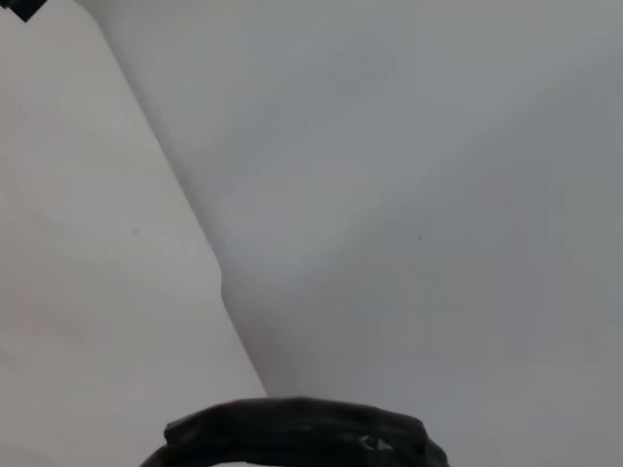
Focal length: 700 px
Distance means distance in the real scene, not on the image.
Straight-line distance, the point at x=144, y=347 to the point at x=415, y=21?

Taking depth into account, the point at x=144, y=347 and the point at x=415, y=21 are 33.9 cm apart.

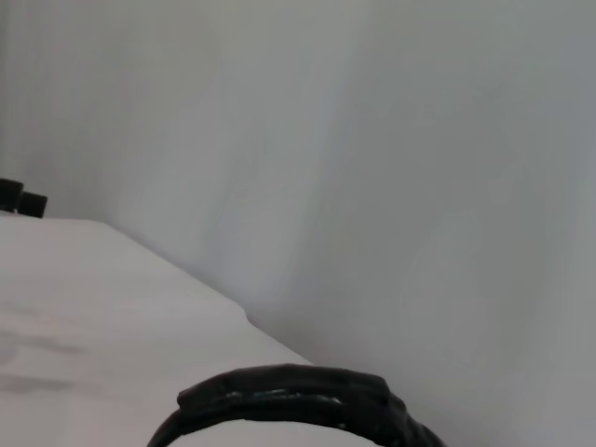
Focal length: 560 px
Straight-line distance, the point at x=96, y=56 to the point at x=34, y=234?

Taking depth into account, the point at x=96, y=56 and the point at x=34, y=234 are 36.1 cm apart.

